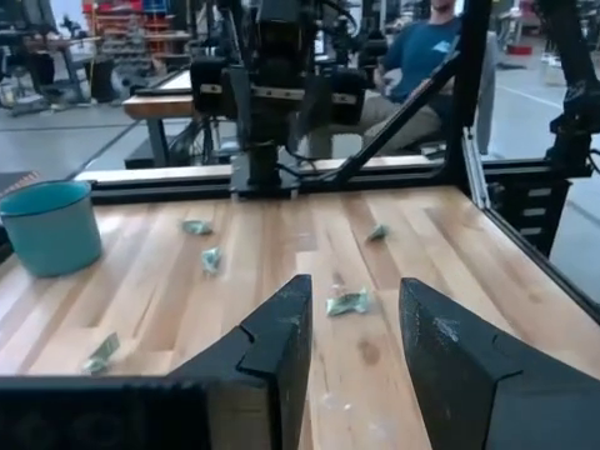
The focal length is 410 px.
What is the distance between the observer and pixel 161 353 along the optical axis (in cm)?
41.6

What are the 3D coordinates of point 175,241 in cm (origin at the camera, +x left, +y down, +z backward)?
(18.4, 2.5, -61.4)

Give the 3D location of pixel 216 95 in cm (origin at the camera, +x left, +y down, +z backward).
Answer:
(9.0, -14.2, -45.1)

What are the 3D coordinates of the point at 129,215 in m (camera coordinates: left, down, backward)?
(0.289, -0.016, -0.706)

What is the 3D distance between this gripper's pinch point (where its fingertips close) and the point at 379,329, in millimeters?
337

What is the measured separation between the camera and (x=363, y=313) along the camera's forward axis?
45.2 centimetres

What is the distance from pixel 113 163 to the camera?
3.472m

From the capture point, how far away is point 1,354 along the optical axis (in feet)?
1.396

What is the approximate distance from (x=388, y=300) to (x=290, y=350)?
414 mm

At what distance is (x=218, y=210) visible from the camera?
0.707 meters

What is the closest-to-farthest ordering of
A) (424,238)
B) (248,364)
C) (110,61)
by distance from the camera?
(248,364) → (424,238) → (110,61)

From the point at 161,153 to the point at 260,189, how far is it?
1.211 metres

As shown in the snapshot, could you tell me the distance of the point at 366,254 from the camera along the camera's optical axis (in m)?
0.559

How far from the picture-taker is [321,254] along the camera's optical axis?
0.565 meters

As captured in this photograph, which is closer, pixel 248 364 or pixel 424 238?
pixel 248 364

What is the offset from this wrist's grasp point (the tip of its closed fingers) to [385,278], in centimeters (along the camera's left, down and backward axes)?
(-9.2, 4.7, -39.9)

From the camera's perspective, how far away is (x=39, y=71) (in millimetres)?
5040

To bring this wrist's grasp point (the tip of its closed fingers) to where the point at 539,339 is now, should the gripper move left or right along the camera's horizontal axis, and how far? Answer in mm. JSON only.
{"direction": "right", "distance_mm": 228}

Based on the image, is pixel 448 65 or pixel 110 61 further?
pixel 110 61

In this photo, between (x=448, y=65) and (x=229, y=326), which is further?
(x=448, y=65)

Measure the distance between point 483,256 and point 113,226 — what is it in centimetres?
56.7

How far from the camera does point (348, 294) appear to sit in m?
0.476

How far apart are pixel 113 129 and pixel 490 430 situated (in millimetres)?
5150

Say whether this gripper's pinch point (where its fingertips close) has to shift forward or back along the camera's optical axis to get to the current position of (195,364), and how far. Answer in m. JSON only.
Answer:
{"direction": "back", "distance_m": 0.046}

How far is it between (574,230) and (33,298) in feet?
8.181

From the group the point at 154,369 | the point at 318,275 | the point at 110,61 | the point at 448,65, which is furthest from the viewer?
the point at 110,61

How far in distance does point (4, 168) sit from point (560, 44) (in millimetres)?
4260
